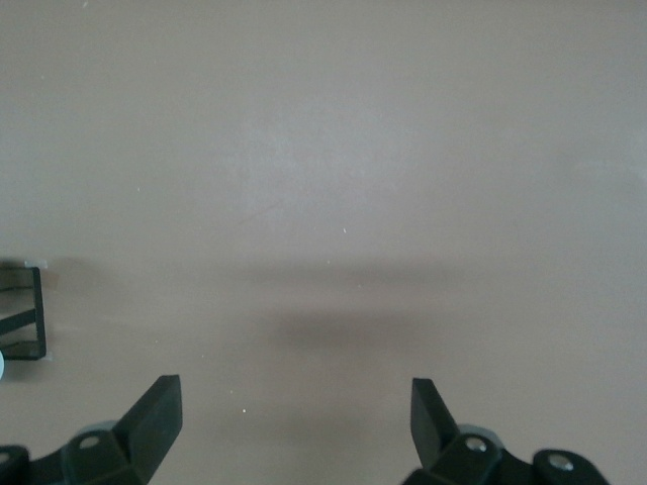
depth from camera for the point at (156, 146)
52.5 centimetres
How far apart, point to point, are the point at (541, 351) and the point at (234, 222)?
47.2 centimetres
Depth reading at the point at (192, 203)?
53.4 centimetres
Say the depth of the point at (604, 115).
52.3 centimetres
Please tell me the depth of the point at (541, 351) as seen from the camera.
55.7 centimetres
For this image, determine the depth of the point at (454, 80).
51.8 centimetres
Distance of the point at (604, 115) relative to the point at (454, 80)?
20.9 centimetres
